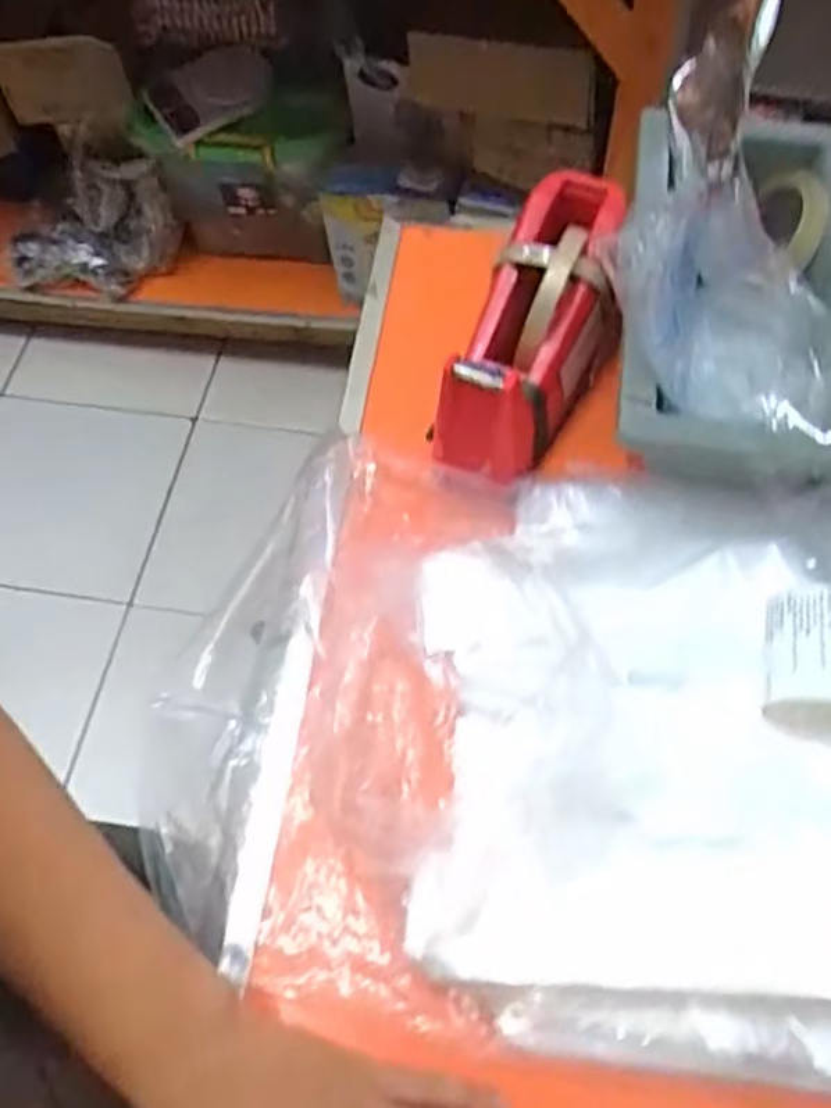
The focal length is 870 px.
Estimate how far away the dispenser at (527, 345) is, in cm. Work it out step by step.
Edges: (614, 182), (474, 474)
True size: about 20.3 cm
Apparent size = sqrt((614 - 474)^2 + (474 - 182)^2) = 324 px
Depth = focal length * true size / apparent size = 870 * 20.3 / 324 = 54.5 cm
